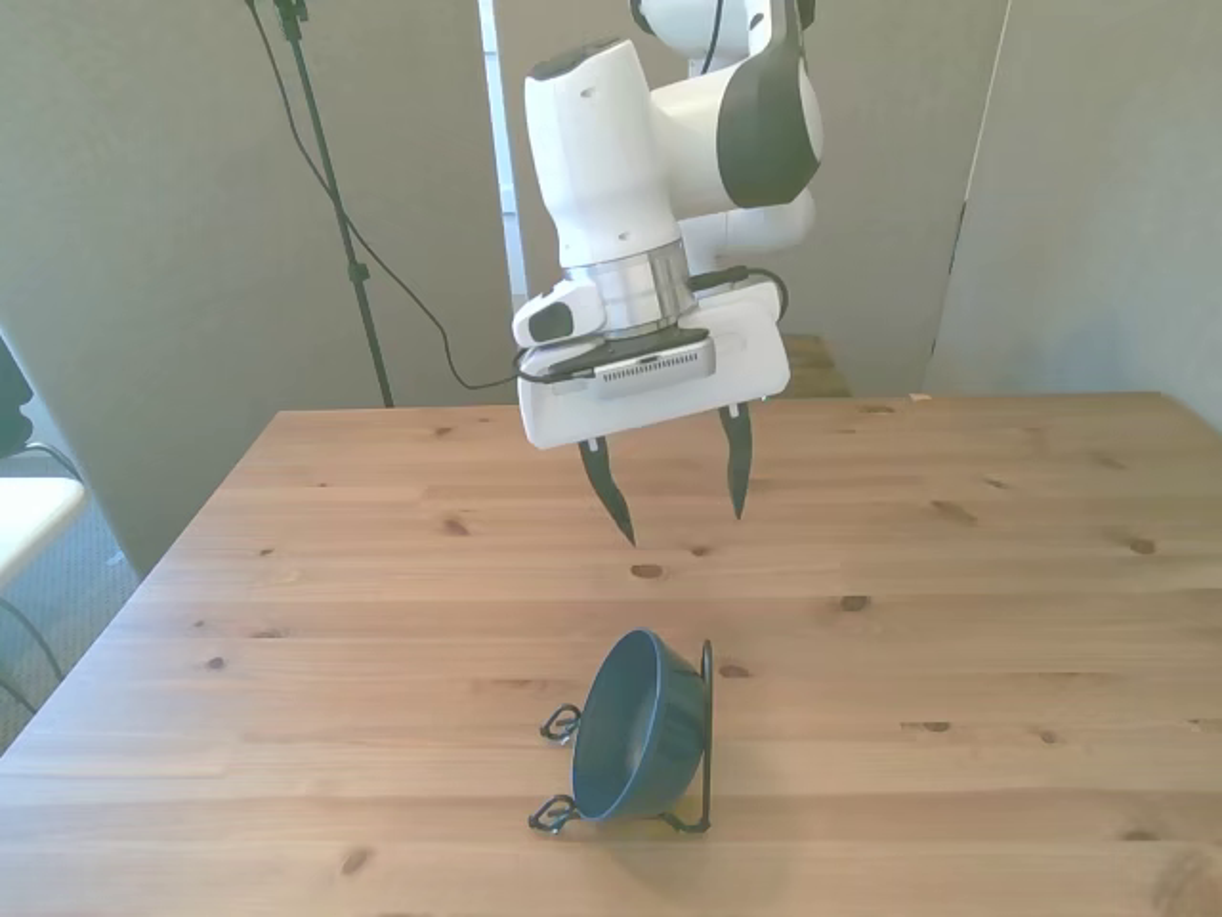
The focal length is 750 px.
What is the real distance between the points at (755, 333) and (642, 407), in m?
0.096
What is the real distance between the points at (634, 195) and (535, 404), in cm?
16.0
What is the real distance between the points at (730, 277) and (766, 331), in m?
0.046
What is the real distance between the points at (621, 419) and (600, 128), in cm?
19.6
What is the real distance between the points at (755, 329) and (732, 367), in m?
0.031
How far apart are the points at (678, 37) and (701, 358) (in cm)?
33.2
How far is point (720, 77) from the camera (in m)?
0.507
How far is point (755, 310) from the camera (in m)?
0.524
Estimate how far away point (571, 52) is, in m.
0.459
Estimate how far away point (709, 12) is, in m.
0.628
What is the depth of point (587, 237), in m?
0.486
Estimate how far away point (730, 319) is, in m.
0.526
